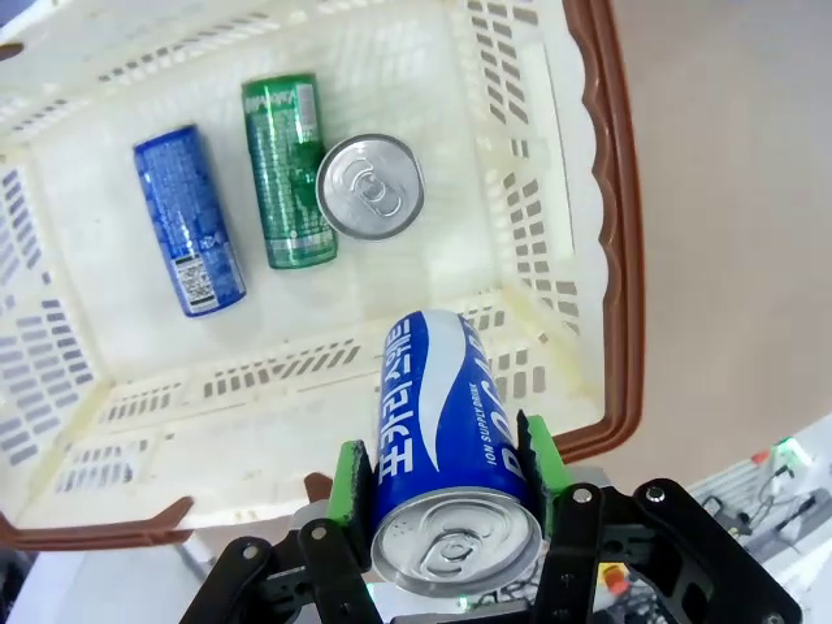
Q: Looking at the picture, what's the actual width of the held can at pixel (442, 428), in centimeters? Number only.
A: 4.1
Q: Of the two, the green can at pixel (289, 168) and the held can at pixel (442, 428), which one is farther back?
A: green can
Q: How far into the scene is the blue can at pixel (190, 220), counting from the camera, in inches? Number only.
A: 11.0
